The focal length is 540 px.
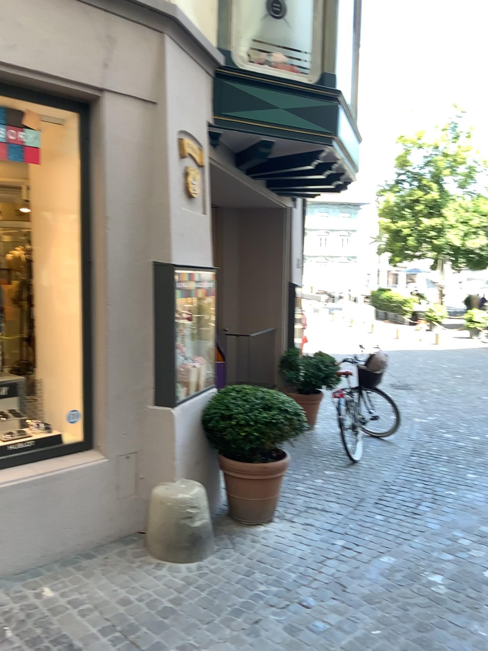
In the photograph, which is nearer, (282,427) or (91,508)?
(91,508)

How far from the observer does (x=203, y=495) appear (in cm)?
364

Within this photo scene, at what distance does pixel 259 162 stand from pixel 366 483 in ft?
10.0

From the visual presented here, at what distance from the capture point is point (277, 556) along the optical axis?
3.52m

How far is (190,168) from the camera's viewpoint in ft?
12.9

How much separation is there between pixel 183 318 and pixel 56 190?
1.24 meters

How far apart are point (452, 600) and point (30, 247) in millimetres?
3554

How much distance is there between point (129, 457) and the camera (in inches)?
144

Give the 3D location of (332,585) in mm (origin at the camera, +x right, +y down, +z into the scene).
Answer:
(517, 1535, 3186)

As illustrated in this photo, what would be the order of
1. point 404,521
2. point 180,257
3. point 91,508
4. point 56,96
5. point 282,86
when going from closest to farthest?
point 56,96
point 91,508
point 180,257
point 404,521
point 282,86

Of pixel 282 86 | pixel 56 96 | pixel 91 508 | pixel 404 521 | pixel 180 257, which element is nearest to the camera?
pixel 56 96

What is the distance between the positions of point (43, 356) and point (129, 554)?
1.54 metres

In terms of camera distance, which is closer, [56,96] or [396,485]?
[56,96]

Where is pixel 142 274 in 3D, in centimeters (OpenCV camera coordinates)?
(-68, -32, 359)

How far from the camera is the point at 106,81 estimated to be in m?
3.29

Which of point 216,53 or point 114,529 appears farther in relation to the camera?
point 216,53

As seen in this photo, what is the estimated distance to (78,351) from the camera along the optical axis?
357 cm

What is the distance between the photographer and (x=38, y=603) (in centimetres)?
288

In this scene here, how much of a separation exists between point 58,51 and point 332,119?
8.72 ft

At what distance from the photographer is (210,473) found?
418 centimetres

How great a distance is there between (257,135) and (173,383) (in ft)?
7.35

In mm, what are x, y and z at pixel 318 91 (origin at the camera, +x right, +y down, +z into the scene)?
(646, -2062, 4820)

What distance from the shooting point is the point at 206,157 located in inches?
165
